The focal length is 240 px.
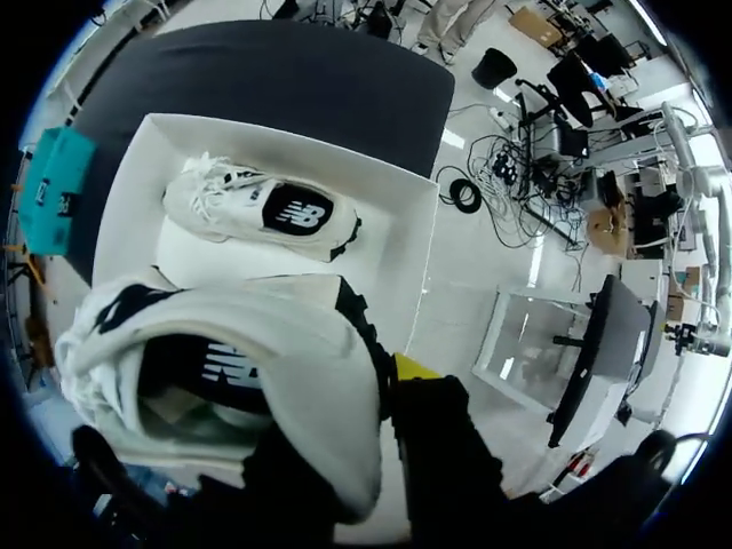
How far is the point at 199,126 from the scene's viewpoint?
185mm

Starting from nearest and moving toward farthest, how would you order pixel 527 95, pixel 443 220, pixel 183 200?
pixel 183 200, pixel 443 220, pixel 527 95

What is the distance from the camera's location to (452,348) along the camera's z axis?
4.068 ft

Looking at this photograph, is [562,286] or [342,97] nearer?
[342,97]

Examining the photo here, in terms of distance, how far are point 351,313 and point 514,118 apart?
1.955 m

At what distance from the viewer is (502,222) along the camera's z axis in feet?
4.217

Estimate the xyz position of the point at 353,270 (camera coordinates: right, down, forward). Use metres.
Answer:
(-0.024, 0.001, 0.343)

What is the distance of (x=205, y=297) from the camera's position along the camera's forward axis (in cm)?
8.0

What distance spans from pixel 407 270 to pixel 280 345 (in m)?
0.192

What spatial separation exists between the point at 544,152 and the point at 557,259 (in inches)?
30.99

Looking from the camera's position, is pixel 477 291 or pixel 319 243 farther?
pixel 477 291

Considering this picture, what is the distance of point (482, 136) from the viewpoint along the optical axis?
49.35 inches

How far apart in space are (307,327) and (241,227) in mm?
190

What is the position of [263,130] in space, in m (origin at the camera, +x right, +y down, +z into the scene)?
(-0.104, -0.134, 0.189)

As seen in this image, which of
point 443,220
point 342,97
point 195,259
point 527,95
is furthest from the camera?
point 527,95

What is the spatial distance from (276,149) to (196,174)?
4.43 inches

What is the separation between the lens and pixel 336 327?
0.090 metres

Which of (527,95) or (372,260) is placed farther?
(527,95)

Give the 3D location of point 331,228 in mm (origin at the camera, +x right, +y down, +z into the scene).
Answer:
(-39, -40, 230)

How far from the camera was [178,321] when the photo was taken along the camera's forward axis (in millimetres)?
69

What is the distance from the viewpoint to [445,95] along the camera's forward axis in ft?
1.241

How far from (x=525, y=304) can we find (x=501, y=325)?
0.231 metres

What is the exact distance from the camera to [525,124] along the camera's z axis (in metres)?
1.260
